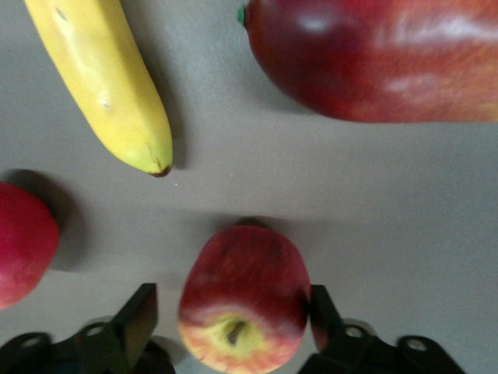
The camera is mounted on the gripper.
side-to-side offset of the apple at column 243, row 305 from fingertips
(in mm) Format: JSON Count left as positive.
=> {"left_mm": -7}
